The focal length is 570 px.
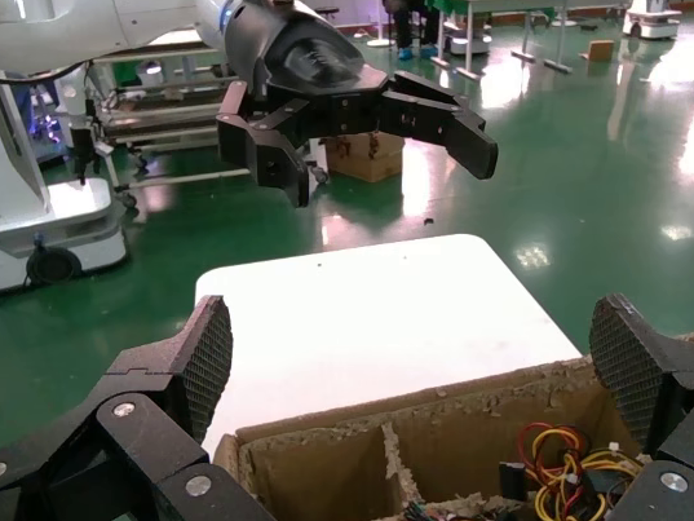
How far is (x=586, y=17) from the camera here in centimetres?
670.1

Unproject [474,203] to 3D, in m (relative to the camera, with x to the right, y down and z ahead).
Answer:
(0.660, -0.290, 2.883)

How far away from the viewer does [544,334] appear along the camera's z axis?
2.912ft

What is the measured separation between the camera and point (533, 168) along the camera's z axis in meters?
3.21

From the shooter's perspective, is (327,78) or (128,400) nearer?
(128,400)

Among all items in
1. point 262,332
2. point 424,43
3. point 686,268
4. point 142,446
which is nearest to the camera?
point 142,446

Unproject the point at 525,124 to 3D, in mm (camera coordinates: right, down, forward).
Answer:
(1234, -934, 3866)

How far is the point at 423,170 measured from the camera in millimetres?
3284

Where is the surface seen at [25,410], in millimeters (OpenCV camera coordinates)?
(-1014, 475, 1799)

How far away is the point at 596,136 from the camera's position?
360.8 cm

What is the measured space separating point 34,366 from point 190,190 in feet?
4.71

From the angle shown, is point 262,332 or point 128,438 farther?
point 262,332

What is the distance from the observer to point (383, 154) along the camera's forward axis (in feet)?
10.52

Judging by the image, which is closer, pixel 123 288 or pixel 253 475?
pixel 253 475

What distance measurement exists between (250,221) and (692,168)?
247.5 cm

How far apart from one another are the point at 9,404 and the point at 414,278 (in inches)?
58.73

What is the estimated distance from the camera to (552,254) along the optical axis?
2417 millimetres

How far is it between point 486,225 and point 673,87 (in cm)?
292.0

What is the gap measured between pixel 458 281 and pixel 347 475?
68.0 centimetres

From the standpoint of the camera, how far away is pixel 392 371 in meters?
0.84

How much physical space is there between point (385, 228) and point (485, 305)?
1746 millimetres

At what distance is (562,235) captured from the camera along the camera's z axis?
2.54 m

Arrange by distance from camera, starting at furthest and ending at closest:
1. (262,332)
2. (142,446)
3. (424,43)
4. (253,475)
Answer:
(424,43) > (262,332) > (253,475) > (142,446)
